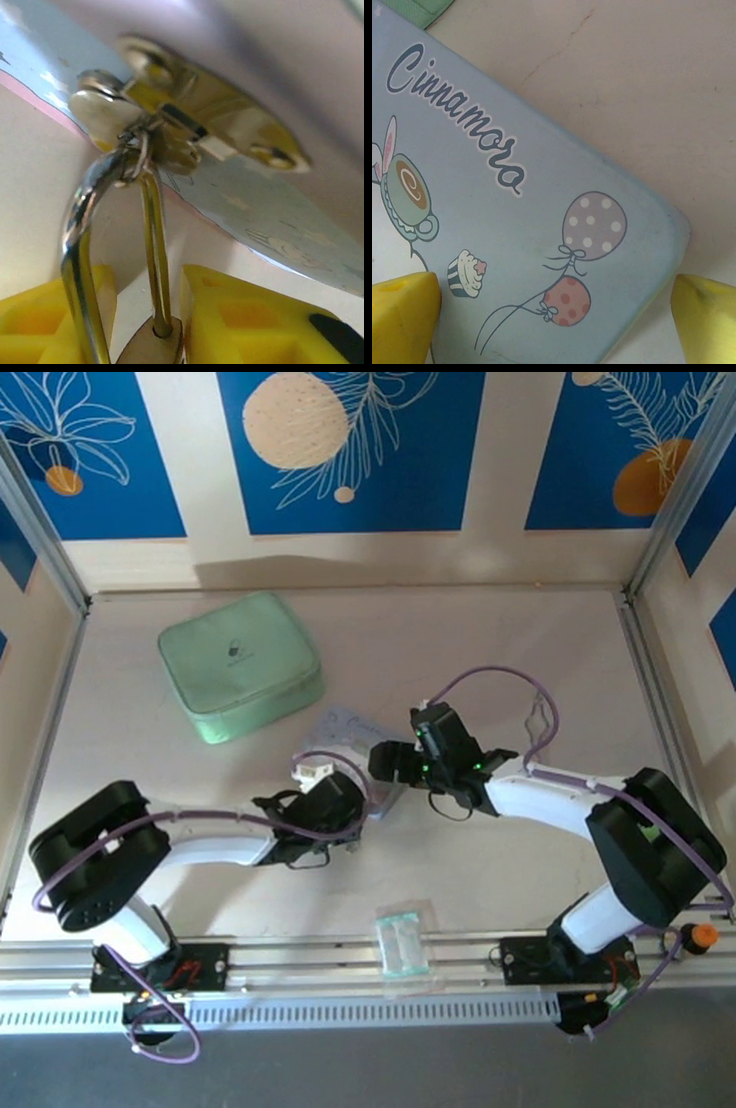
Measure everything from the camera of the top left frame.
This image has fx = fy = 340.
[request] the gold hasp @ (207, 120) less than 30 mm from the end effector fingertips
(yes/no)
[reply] No.
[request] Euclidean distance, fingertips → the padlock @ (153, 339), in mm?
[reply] 17 mm.
